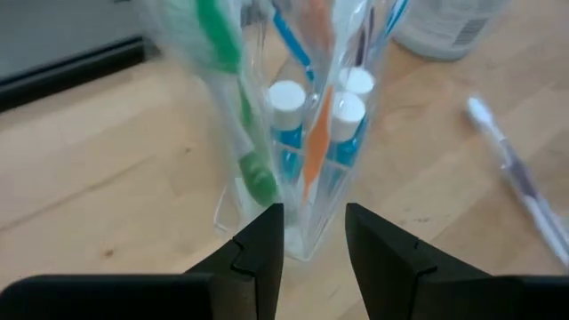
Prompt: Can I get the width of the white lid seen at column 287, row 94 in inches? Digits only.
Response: 0.7

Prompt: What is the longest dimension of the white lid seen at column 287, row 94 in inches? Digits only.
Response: 1.1

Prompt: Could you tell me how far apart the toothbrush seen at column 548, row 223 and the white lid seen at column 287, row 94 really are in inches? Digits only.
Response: 9.4

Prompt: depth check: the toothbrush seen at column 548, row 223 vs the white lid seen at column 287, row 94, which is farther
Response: toothbrush

